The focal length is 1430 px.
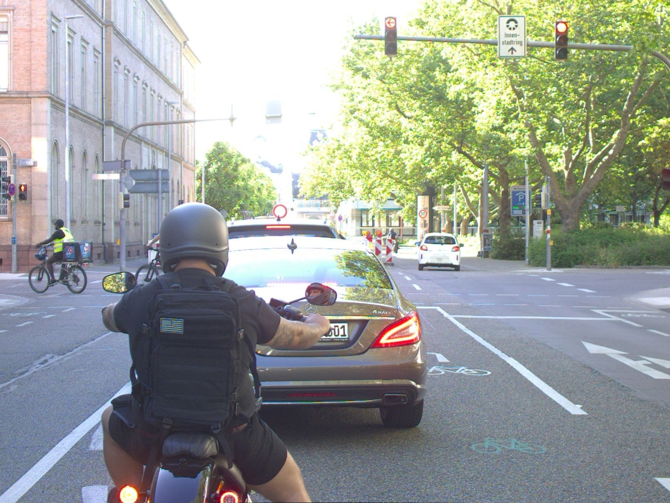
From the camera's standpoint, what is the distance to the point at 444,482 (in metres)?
8.64

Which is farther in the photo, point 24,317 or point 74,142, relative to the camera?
point 74,142

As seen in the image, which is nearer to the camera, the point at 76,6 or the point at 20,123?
the point at 20,123

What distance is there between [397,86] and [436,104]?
17.1ft

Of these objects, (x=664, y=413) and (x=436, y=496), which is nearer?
(x=436, y=496)

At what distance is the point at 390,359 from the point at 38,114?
40.3 metres

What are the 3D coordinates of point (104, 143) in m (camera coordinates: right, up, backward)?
(-9.26, 4.28, -57.58)

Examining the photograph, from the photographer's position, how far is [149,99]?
69.6 metres

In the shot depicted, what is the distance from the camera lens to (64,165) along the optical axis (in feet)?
160

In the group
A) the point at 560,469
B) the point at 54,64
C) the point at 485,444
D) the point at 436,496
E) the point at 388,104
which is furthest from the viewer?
the point at 388,104

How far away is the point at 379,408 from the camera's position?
32.1 feet

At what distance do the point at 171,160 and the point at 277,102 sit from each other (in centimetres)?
2659

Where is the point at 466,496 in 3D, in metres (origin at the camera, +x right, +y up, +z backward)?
(0.75, -1.38, -8.17)

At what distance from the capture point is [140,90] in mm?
66571

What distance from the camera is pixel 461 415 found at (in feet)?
38.3

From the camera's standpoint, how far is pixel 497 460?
948 centimetres

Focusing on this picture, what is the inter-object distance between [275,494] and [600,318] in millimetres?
20253

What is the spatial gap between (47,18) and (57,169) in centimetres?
504

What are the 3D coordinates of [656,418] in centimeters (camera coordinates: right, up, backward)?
(260, -134, -1161)

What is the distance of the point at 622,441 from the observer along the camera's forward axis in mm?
10362

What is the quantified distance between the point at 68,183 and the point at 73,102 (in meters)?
2.86

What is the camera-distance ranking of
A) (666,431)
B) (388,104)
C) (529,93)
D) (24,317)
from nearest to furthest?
(666,431) < (24,317) < (529,93) < (388,104)

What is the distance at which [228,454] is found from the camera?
4.96 meters
